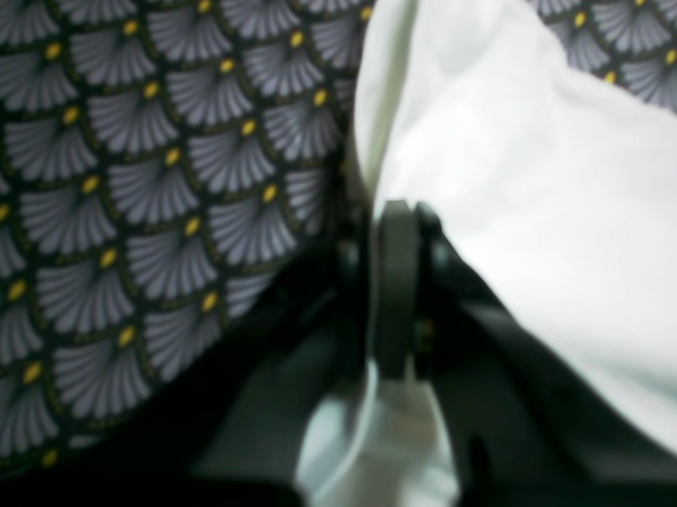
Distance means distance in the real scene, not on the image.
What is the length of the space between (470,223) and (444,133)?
0.031m

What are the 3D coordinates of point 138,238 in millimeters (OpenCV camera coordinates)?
(-67, -5, 151)

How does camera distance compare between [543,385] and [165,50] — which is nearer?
[543,385]

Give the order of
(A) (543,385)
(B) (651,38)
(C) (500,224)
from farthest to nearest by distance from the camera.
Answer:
(B) (651,38) > (C) (500,224) > (A) (543,385)

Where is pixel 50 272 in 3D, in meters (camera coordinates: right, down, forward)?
(-0.093, 0.006, 0.149)

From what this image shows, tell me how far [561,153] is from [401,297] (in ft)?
0.307

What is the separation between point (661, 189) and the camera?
141mm

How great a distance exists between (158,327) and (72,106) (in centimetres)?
8.9

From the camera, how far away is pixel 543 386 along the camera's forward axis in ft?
0.198

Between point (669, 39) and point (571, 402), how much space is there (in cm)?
18.5

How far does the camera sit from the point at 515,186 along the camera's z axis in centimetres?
14.2

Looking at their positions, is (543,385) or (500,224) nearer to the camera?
(543,385)

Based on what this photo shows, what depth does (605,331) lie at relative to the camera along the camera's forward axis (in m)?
0.131

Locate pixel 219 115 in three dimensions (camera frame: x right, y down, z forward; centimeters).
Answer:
(-4.3, -5.1, 16.2)

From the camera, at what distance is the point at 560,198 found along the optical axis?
141 mm

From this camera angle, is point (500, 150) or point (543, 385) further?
point (500, 150)

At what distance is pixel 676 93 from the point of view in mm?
158

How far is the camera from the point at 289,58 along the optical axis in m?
0.167

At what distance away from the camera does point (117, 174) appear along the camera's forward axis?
0.157m

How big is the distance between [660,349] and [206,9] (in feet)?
0.676

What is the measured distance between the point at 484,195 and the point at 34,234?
0.495ft

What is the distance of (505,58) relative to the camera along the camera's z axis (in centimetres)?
14.6

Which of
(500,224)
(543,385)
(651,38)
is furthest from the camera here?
(651,38)
